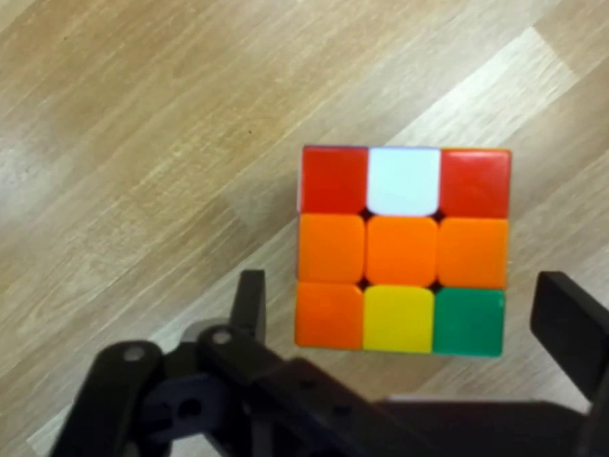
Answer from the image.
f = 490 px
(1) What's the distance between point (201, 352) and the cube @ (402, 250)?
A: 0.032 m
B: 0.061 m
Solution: B
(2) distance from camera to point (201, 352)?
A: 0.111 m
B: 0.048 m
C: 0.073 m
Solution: A
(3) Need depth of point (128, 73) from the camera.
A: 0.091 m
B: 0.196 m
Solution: B
